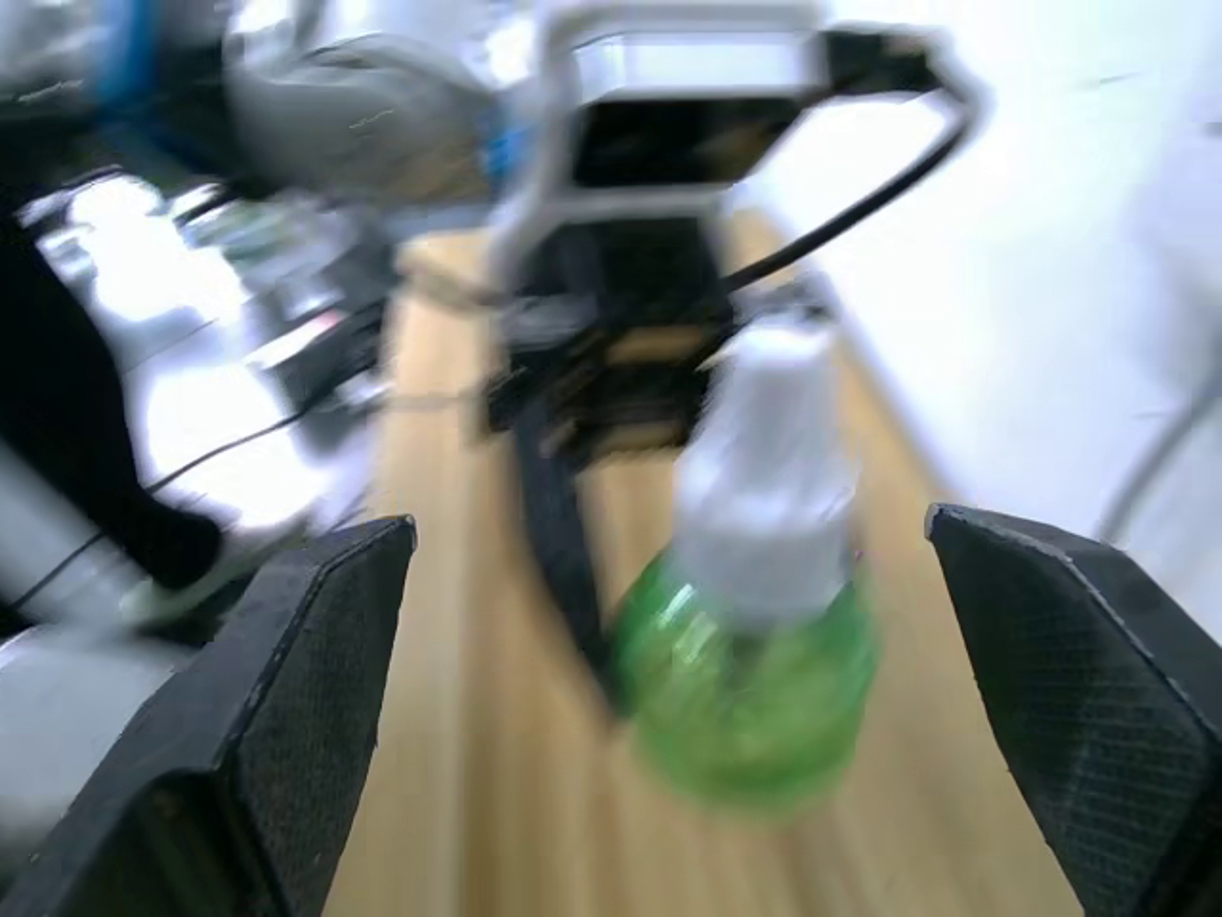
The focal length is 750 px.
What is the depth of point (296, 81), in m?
0.220
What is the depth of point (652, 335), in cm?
17.2
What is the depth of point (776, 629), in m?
0.119
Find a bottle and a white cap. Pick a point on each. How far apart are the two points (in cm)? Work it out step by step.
Bottle: pixel (745, 644), depth: about 12.1 cm
White cap: pixel (766, 482), depth: about 10.3 cm
Gap across the image: about 2.7 cm
Depth gap = 12.1 - 10.3 = 1.8 cm
Total distance = sqrt(gap across the image^2 + depth gap^2) = sqrt(2.7^2 + 1.8^2) = 3.2 cm
